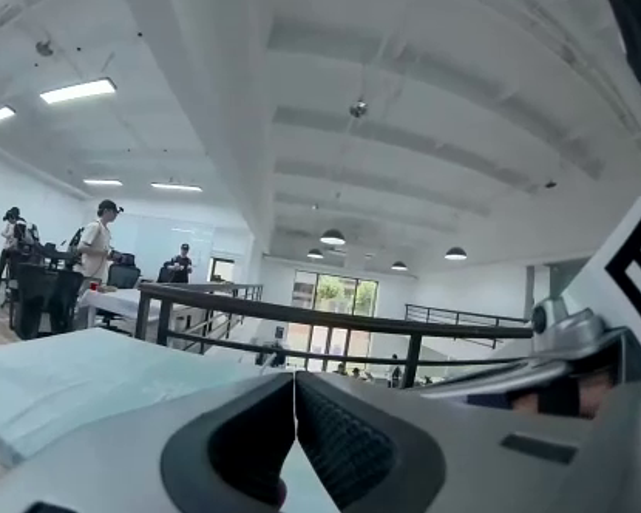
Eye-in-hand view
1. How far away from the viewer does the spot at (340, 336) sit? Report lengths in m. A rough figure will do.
8.1 m.
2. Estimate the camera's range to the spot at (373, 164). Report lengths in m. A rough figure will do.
Estimated at 4.4 m.
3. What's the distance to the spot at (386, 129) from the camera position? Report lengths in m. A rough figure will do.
That's 3.3 m.
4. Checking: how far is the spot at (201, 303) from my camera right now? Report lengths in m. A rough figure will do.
Around 1.1 m.
